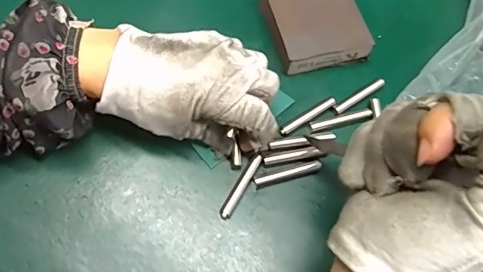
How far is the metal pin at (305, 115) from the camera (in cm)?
33.9
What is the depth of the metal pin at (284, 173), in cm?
31.6
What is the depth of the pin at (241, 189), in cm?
31.2
